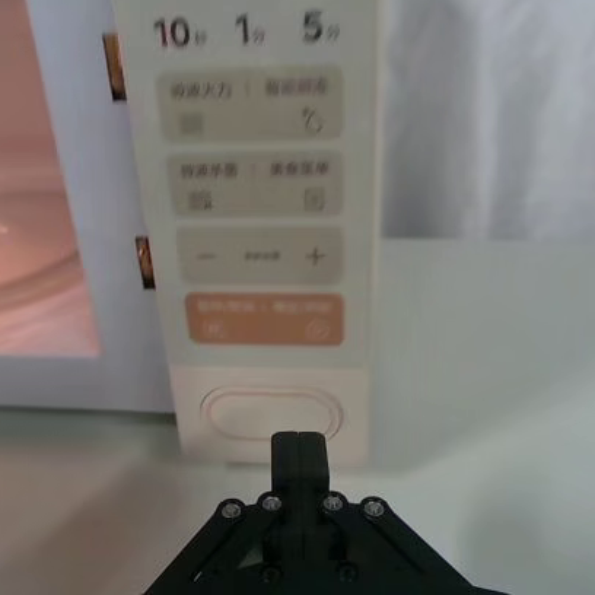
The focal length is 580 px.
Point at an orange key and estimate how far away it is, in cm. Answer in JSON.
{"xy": [263, 320], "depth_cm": 21.5}
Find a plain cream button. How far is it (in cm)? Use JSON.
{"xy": [273, 413], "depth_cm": 23.5}
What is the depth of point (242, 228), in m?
0.20
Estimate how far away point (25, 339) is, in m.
0.29
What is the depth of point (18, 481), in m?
0.26
